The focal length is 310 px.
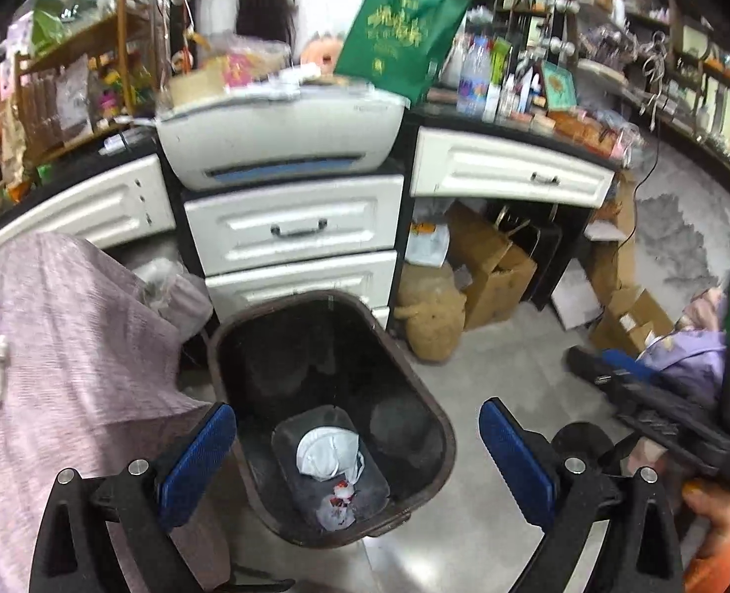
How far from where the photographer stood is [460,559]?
53.0 cm

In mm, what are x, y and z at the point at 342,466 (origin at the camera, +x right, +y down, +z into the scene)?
(-39, 300, 479)

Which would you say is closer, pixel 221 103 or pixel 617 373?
pixel 617 373

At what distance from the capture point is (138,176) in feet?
1.287

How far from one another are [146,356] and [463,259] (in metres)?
0.973

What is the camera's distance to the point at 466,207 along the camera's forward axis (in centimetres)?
102.3

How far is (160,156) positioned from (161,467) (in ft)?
1.752

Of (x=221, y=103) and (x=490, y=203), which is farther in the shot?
(x=490, y=203)

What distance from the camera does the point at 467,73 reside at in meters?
0.526

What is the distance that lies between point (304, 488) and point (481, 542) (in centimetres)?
52.3

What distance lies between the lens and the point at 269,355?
0.427 meters

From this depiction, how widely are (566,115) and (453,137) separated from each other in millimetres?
559

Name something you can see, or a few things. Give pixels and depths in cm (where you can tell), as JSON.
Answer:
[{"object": "dark brown trash bin", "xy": [436, 420], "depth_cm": 28.9}, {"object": "printer", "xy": [282, 132], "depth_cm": 42.0}, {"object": "white face mask", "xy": [327, 455], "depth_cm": 48.9}, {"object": "small red-and-white plastic bag", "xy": [339, 504], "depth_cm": 43.4}, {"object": "purple striped cloth", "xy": [59, 341]}]

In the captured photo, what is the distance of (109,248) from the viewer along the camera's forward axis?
1.630 ft

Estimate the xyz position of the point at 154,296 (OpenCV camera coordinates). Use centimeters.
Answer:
(-44.2, -0.6, 53.2)

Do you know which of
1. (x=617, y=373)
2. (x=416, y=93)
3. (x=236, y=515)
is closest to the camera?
(x=617, y=373)

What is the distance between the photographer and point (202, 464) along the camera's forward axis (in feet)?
0.243

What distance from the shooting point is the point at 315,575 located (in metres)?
0.487
